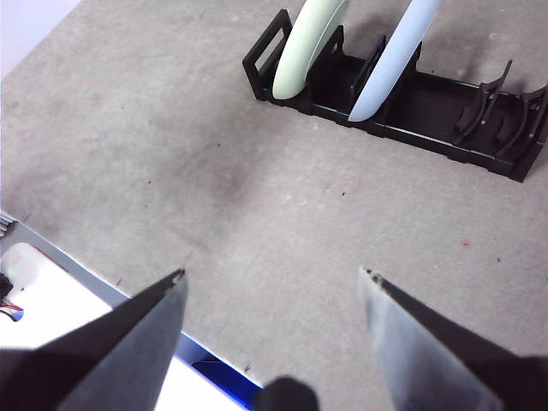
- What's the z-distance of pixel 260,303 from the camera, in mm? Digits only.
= 475
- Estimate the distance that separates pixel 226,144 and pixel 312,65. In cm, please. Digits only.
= 17.6
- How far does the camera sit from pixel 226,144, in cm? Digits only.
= 60.0
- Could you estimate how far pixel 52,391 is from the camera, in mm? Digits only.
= 62
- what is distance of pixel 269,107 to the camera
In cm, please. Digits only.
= 61.6
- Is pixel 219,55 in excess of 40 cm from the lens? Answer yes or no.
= yes
